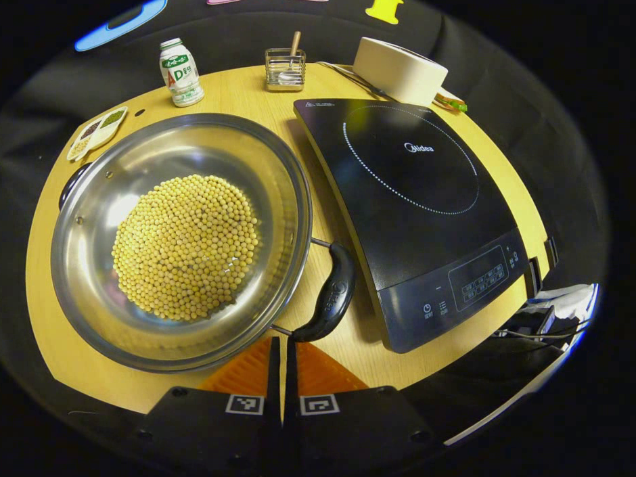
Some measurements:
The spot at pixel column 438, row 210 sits 20 cm from the camera.
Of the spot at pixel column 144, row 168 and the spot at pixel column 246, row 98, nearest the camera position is the spot at pixel column 144, row 168.
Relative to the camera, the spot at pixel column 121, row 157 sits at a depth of 16 cm.
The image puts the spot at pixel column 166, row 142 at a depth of 19 cm.
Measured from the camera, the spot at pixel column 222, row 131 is 19 cm away.
